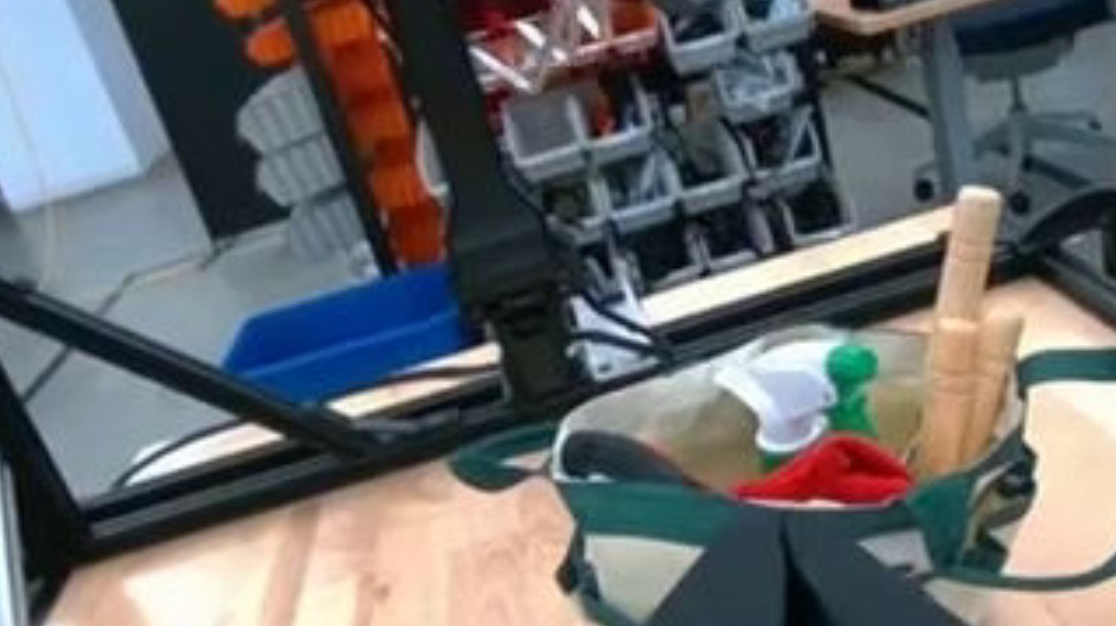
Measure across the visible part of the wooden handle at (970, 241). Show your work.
True span ~ 5.0 cm
Edges: (955, 316), (982, 189)
Span in the image = sqrt((982 - 955)**2 + (316 - 189)**2) = 130 px
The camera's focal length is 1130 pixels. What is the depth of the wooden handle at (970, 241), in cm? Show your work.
Depth = focal length * true span / span in the image = 1130 * 5.0 / 130 = 43.5 cm
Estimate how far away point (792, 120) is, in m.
2.424
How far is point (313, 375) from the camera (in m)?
2.406
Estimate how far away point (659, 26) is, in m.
2.306
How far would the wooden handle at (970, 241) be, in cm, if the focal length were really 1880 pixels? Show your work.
Depth = focal length * true span / span in the image = 1880 * 5.0 / 130 = 72.3 cm
